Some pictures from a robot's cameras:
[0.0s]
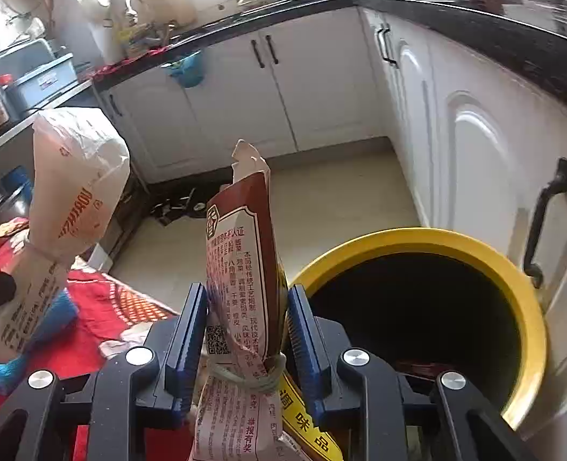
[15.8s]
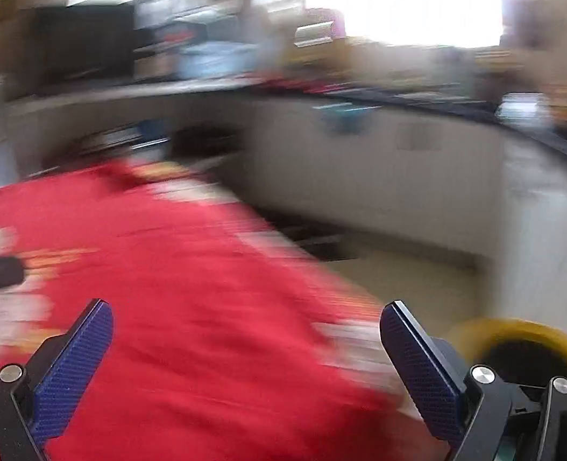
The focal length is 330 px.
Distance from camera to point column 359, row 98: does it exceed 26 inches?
yes
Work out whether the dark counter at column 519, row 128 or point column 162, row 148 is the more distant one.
point column 162, row 148
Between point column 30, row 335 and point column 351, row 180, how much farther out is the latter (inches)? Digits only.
52.1
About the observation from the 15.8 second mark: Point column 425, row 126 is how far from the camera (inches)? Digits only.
51.4
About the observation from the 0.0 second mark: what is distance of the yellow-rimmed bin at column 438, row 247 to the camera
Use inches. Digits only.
13.0
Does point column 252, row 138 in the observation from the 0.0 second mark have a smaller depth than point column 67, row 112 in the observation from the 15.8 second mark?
no
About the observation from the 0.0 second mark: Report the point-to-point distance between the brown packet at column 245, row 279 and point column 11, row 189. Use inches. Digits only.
54.7
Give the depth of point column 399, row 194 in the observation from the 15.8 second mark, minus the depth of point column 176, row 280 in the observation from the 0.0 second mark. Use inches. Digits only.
10.3
